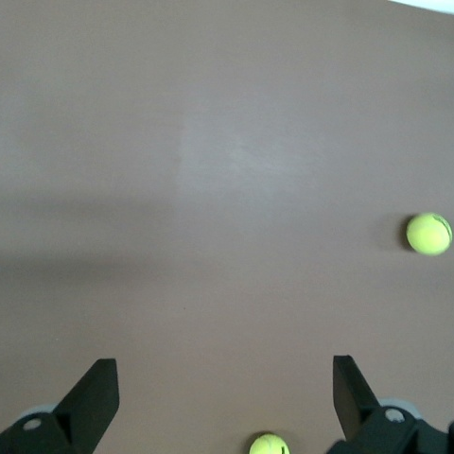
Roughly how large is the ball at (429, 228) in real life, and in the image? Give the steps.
Real size ≈ 6.7 cm
Endpoints: (429, 213), (429, 254)
Apparent size = 254 − 213 = 41 px
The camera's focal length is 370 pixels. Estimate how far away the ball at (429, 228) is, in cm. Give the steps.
Distance from the camera = focal length × real size / apparent size = 370 × 6.7 / 41 = 60.5 cm
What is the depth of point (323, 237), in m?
0.600
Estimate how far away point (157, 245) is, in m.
0.549
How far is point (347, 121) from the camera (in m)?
0.580
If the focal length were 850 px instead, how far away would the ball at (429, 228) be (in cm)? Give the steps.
Distance from the camera = focal length × real size / apparent size = 850 × 6.7 / 41 = 138.9 cm
